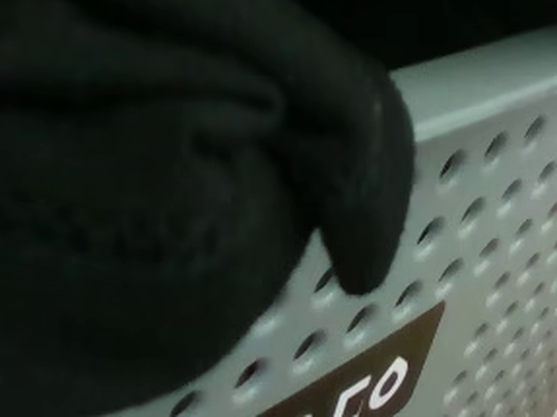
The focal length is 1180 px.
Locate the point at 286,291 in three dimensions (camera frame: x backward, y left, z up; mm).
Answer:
(-125, -1, -9)

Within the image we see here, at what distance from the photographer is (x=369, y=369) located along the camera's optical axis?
155 mm

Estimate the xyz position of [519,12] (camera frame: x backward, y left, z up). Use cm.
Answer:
(-13.0, -2.6, 2.1)

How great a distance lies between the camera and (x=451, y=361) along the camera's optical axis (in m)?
0.18

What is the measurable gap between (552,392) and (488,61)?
0.15m

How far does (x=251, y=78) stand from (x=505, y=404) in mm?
158

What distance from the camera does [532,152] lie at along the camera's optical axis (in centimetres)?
15.8

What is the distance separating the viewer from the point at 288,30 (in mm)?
86

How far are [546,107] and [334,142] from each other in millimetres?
70

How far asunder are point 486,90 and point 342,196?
0.135 feet

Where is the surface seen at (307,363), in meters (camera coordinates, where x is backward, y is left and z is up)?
(-0.139, -0.003, -0.018)

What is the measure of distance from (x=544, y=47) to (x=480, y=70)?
1.4cm

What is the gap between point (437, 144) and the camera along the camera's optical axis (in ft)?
0.43

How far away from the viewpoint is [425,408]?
0.18 metres

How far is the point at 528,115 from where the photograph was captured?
14.9cm

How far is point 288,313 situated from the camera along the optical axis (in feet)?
0.42

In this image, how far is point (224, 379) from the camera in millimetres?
125
